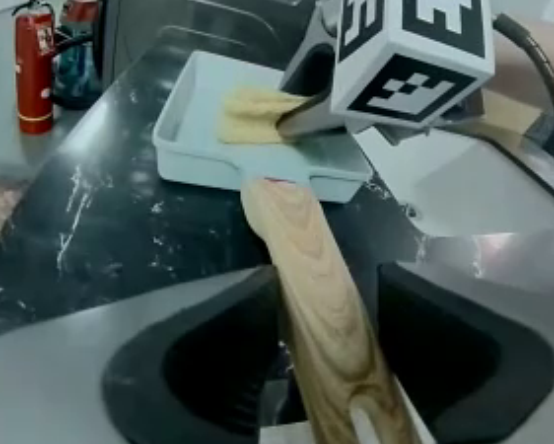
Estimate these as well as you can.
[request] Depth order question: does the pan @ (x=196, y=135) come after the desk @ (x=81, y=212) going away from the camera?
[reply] Yes.
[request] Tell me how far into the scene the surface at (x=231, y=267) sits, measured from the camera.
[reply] Roughly 17.9 centimetres from the viewpoint.
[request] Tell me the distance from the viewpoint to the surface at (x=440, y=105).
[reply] Approximately 13.9 centimetres.
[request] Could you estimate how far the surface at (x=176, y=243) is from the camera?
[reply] 17.9 centimetres, roughly.
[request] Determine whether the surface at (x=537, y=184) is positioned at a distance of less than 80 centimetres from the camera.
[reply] Yes.
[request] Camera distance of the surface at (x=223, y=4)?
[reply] I'd say 59.9 centimetres.
